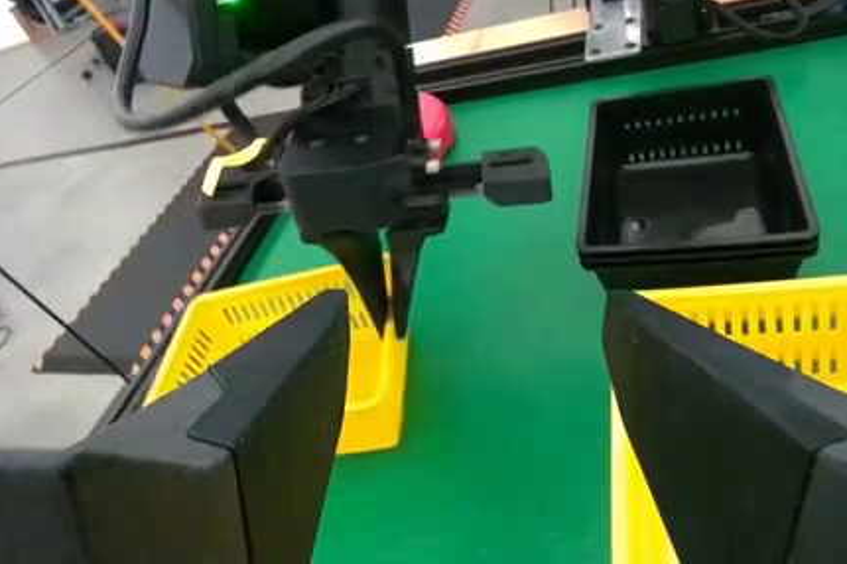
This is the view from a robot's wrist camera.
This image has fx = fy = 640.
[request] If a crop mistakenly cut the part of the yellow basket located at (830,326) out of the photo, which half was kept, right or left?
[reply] left
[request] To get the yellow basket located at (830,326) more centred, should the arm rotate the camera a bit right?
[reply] yes
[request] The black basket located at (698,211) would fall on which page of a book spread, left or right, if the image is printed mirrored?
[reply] left
